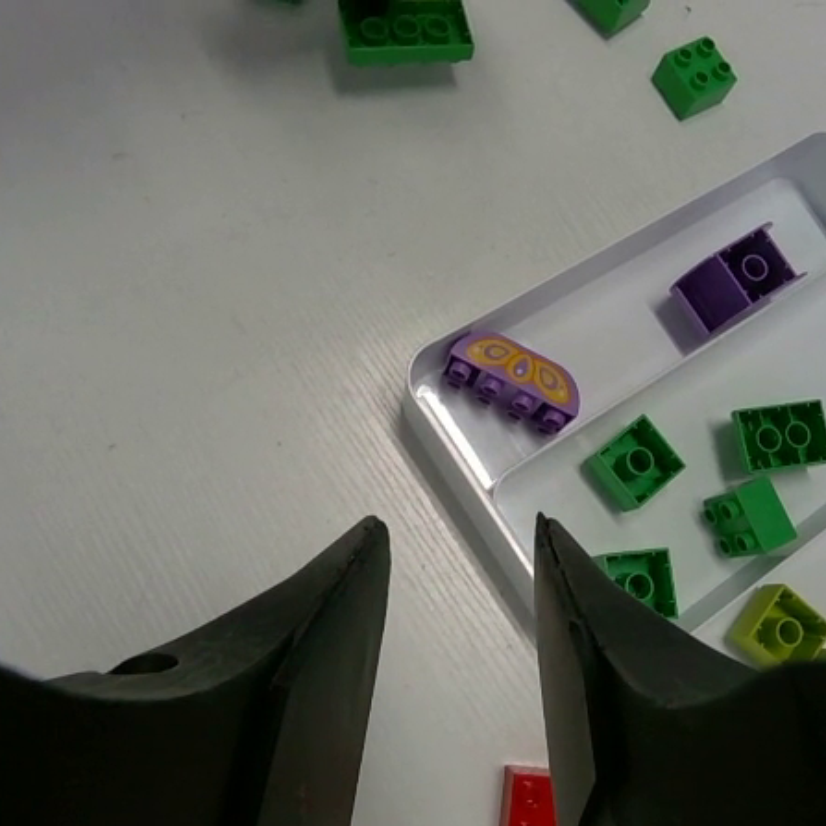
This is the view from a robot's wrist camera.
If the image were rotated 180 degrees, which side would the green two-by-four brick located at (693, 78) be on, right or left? Left
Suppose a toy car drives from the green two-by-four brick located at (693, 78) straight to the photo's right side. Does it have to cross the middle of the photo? No
